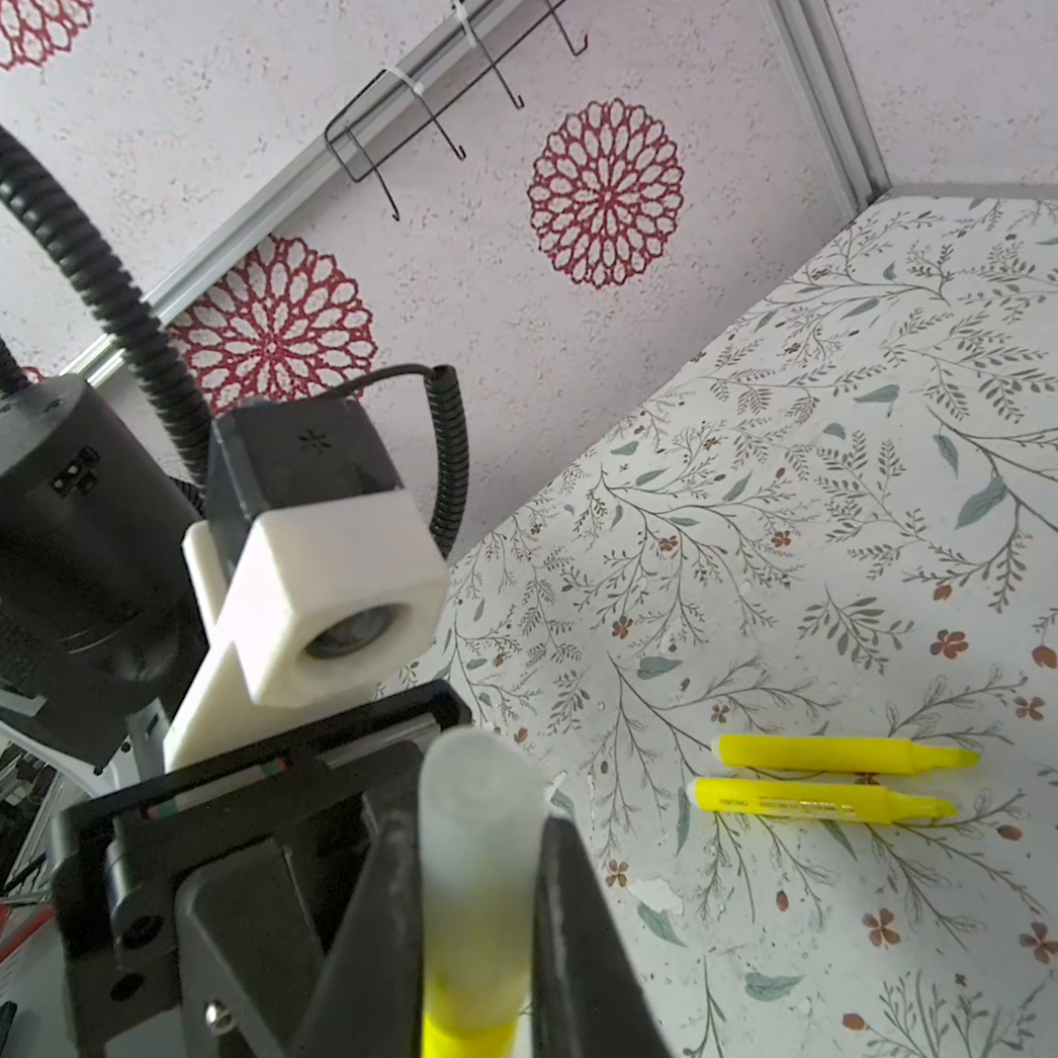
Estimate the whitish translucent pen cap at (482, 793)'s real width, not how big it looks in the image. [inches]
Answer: 0.5 in
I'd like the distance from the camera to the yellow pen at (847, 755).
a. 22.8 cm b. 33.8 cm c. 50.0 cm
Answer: b. 33.8 cm
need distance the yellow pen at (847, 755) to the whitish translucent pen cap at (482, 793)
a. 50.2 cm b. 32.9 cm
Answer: b. 32.9 cm
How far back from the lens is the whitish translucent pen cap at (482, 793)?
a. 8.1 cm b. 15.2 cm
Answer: a. 8.1 cm
